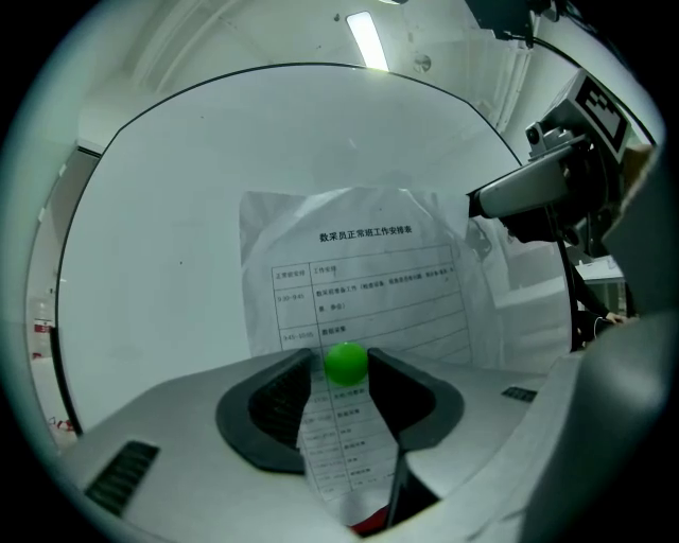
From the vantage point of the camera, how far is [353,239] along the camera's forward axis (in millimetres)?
117

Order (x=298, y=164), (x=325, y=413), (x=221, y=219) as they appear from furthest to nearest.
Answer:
1. (x=298, y=164)
2. (x=221, y=219)
3. (x=325, y=413)

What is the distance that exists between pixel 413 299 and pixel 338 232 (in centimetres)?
7.5

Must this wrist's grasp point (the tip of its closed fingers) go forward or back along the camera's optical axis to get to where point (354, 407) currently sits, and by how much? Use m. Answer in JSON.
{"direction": "back", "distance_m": 0.019}

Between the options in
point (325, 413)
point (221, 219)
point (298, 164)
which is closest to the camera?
point (325, 413)

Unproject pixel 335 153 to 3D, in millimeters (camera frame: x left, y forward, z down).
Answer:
(3, 138, -117)

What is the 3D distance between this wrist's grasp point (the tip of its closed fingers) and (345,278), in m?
0.048

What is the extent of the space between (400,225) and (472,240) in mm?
89

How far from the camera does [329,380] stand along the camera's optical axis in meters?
0.094

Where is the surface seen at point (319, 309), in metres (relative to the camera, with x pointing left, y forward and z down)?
(0.013, 0.104, 0.025)

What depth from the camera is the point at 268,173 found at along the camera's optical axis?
0.123 metres

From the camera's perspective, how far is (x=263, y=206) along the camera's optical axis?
11.5 cm

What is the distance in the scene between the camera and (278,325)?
0.098 m

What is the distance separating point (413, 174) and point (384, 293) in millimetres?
132

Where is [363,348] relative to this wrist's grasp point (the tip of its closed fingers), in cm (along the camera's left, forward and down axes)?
(-0.8, -0.9, -0.1)

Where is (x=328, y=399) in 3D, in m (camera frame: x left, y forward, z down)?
(0.007, 0.091, 0.086)

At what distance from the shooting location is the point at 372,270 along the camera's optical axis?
0.114 metres

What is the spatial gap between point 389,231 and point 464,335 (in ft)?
0.365

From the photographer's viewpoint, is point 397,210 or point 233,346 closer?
point 233,346

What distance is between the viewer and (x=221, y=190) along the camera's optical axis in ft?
0.374

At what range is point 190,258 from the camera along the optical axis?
0.323 ft

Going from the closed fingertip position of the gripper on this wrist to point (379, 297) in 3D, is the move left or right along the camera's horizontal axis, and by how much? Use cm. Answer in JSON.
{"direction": "right", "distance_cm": 2.1}

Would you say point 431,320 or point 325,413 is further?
point 431,320

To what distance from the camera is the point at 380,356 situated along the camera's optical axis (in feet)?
0.274

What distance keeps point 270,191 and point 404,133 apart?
194 millimetres

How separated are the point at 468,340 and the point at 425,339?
0.159 feet
